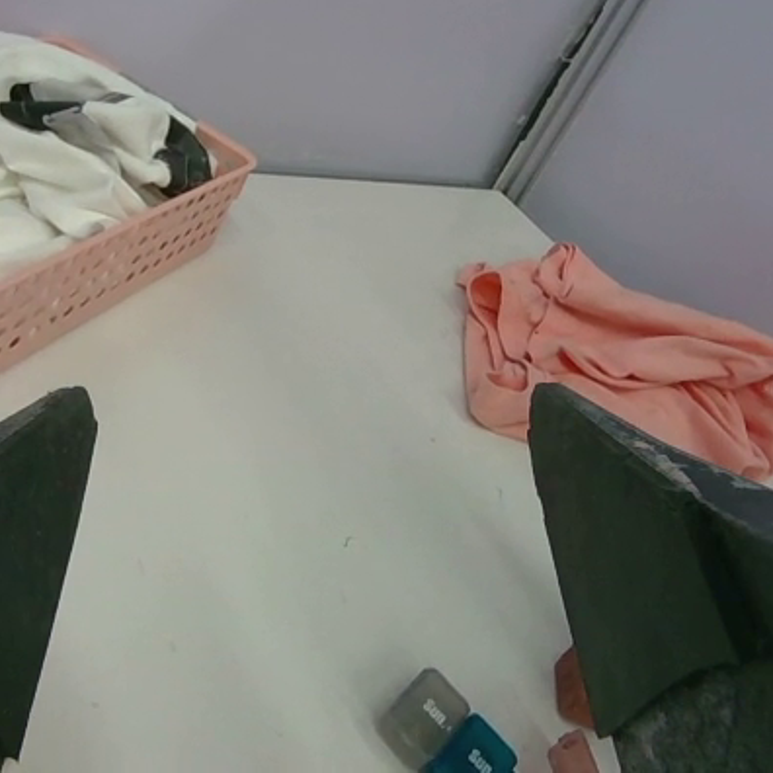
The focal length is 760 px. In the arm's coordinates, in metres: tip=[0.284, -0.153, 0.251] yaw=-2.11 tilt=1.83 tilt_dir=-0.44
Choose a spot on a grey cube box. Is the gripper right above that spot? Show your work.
Grey cube box: at (418, 725)
Spot straight below the gripper: below the image
Error right in the image ≈ 0.136 m
Error up in the image ≈ 0.064 m
Image right, in the arm's axes = (cos(yaw), sin(yaw)) = (cos(-2.11), sin(-2.11)) = (-0.513, -0.858)
Image up, in the arm's axes = (-sin(yaw), cos(yaw)) = (0.858, -0.513)
Move = error right × image right + error up × image up = 0.136 × (-0.513, -0.858) + 0.064 × (0.858, -0.513) = (-0.015, -0.150) m
Goal = tip + move = (0.284, -0.153) + (-0.015, -0.150) = (0.269, -0.303) m
Distance to move = √((-0.015)² + (-0.150)²) = 0.151 m
Lined up (within 0.02 m)? 0.151 ≥ 0.02, so no
